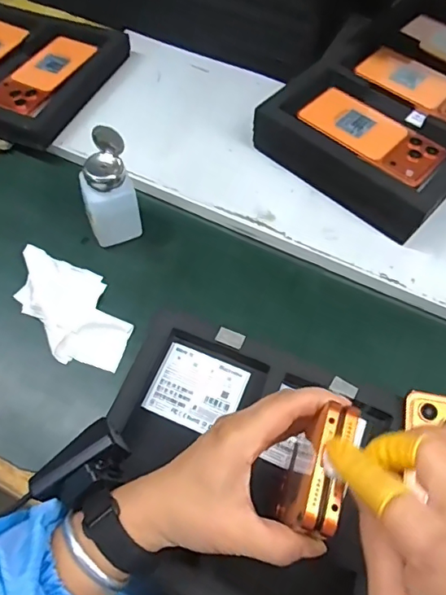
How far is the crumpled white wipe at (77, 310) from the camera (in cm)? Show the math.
Endpoints: (14, 294), (127, 344)
Physical size ≈ 13.0 cm
Apparent size = √((127 - 14)² + (344 - 294)²) = 124 px
Focal length ≈ 490 px
Distance = focal length · physical size / apparent size = 490 · 13.0 / 124 = 51.4 cm
